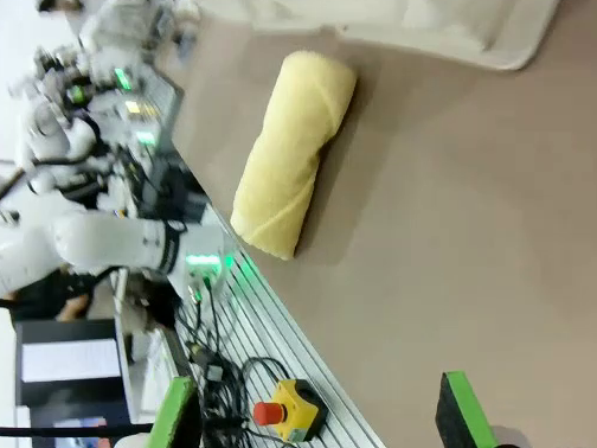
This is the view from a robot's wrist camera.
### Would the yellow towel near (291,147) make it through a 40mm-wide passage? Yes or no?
No.

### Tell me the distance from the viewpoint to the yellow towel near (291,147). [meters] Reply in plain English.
The yellow towel near (291,147) sits 0.415m from the camera.

